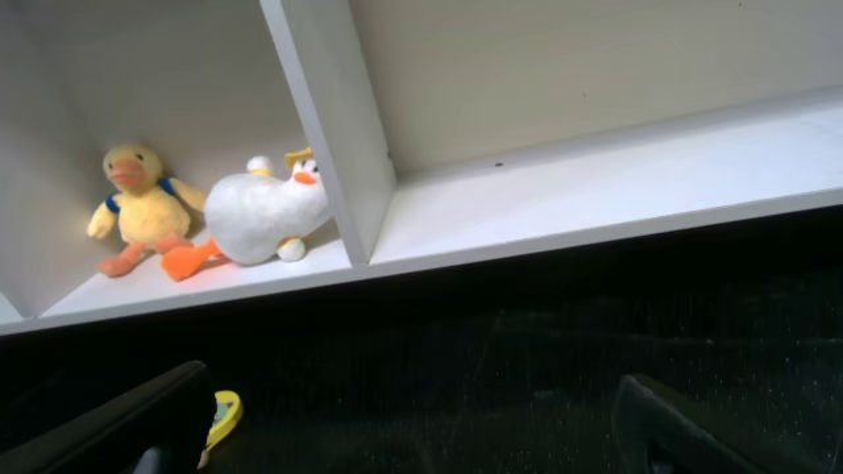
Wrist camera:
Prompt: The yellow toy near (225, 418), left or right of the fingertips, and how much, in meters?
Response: It comes to 0.148 m to the left.

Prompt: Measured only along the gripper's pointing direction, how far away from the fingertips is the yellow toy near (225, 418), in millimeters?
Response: I'd say 145 mm.

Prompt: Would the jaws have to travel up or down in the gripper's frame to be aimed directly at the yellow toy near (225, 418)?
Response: You'd move down.

